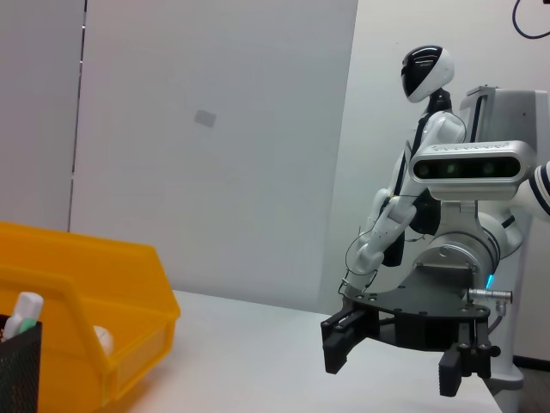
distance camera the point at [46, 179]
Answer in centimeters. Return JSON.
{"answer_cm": 74.2}
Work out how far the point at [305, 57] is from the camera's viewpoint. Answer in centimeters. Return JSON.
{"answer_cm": 76.4}
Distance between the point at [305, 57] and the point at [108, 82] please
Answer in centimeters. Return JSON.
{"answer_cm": 29.5}
